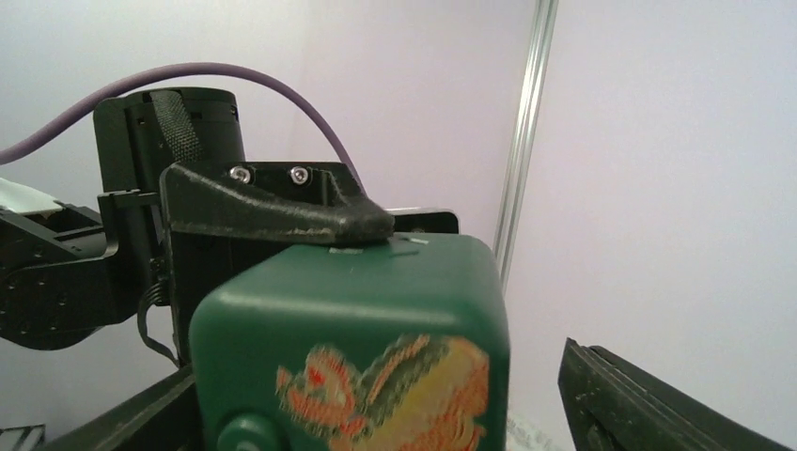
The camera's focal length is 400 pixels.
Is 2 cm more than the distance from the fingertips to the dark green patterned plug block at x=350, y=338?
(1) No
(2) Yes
1
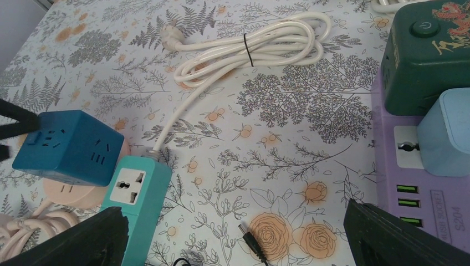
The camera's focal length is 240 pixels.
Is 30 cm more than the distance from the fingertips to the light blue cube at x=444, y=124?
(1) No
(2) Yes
2
